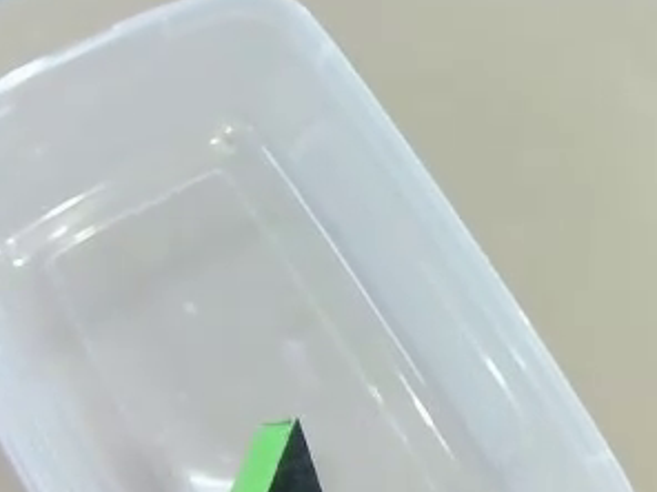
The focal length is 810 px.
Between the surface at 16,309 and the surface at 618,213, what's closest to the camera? the surface at 16,309
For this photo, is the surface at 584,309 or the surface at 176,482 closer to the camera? the surface at 176,482
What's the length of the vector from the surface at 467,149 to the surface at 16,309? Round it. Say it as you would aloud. twenty-eight centimetres
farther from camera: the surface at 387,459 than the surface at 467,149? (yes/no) no
